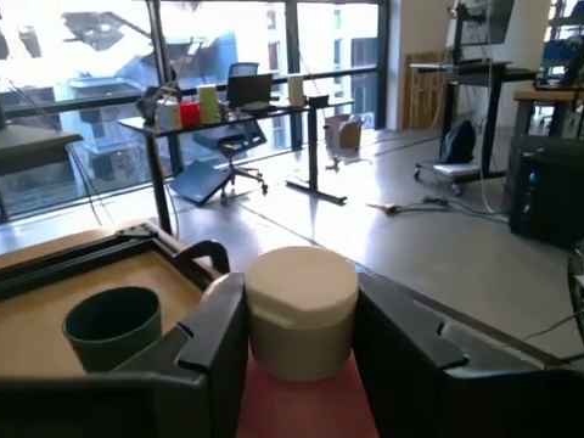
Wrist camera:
The distance from the camera to the cream cap at (x=301, y=309) comes out to 0.3 ft.
Of pixel (x=329, y=312) and pixel (x=153, y=174), the camera is farther from pixel (x=153, y=174).
The additional distance from the camera to pixel (x=134, y=43), beyond pixel (x=152, y=354), is 10.6 ft.
Taking depth into account, pixel (x=134, y=43) and pixel (x=329, y=312) are 12.6 ft apart.
Depth comparison of pixel (x=197, y=156) and pixel (x=427, y=263): the farther is pixel (x=197, y=156).
In the real scene, the cream cap at (x=301, y=309) and pixel (x=197, y=156) are separated by 12.6 ft, point to point.
The camera sees pixel (x=416, y=284) at a depth of 6.8 ft.
